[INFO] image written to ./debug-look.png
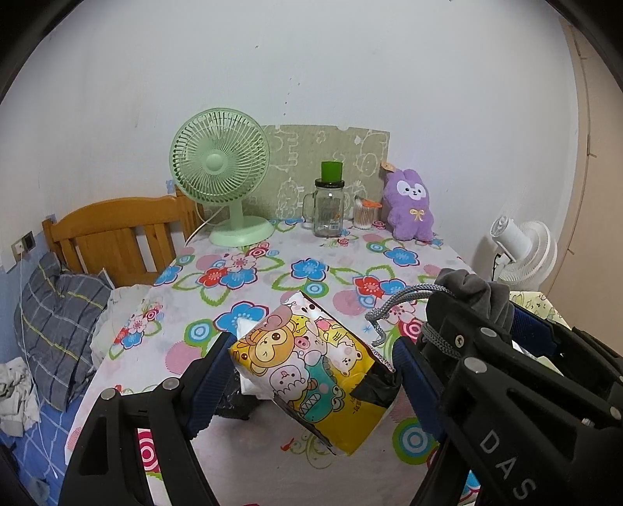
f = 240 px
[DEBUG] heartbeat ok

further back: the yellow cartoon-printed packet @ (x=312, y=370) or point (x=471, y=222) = Point (x=471, y=222).
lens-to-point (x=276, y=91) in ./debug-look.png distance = 51.2 centimetres.
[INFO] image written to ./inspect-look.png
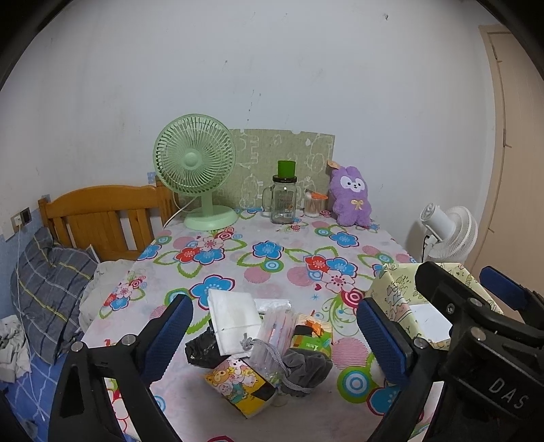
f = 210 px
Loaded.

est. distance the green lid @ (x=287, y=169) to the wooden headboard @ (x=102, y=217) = 79.5 centimetres.
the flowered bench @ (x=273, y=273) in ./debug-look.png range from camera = 45.9 centimetres.
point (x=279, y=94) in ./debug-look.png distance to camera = 51.8 centimetres.
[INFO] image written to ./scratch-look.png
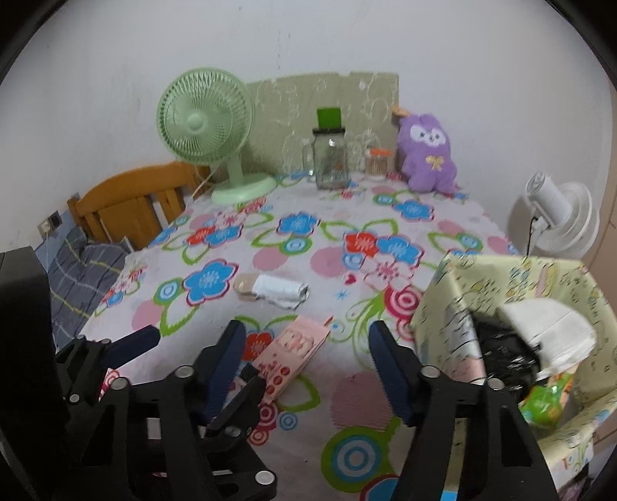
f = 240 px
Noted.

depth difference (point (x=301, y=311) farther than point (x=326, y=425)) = 9.9 centimetres.
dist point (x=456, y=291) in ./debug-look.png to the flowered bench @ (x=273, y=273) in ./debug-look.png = 38.6 centimetres.
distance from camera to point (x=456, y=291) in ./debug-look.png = 10.2 centimetres.
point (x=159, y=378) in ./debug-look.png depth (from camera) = 24.1 centimetres.
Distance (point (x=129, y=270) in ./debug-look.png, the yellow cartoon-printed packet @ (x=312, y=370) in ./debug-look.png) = 96.1 centimetres.
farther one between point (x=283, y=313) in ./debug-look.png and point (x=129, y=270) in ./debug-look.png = Point (x=129, y=270) in ./debug-look.png.
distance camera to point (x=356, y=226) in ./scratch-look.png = 38.0 centimetres.
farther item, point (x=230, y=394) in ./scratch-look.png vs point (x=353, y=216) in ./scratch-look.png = Point (x=353, y=216) in ./scratch-look.png.
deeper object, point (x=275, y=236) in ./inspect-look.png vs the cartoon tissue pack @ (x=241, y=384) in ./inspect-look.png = Point (x=275, y=236) in ./inspect-look.png.
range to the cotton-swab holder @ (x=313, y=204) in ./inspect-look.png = 67.6 centimetres.
